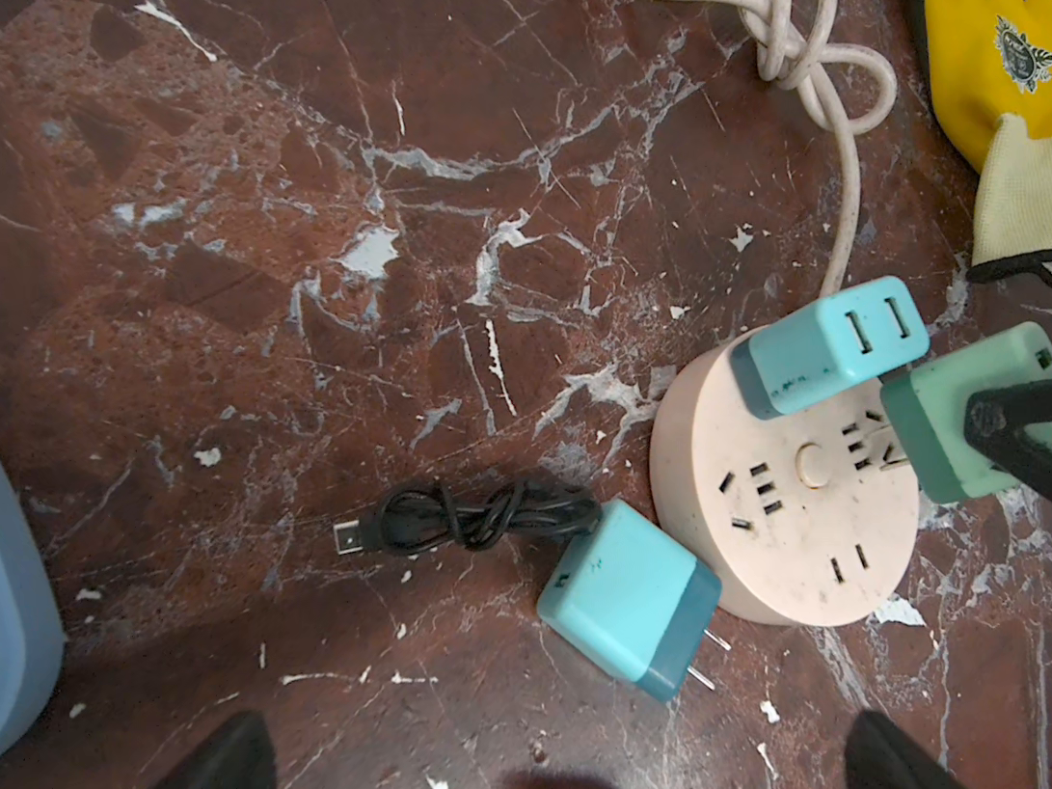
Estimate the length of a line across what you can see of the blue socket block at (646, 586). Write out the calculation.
Physical span ~ 4.2 cm
Opposite edges: (592, 661), (678, 544)
Span in pixels = sqrt((678 - 592)**2 + (661 - 544)**2) = 145 px
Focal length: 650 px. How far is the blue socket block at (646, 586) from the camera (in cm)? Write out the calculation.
Distance from the camera = focal length * physical span / span in pixels = 650 * 4.2 / 145 = 18.8 cm
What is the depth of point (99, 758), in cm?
16.1
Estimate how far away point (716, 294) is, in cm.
27.1
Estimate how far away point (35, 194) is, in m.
0.185
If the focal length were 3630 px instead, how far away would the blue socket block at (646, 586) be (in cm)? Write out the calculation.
Distance from the camera = focal length * physical span / span in pixels = 3630 * 4.2 / 145 = 105.1 cm
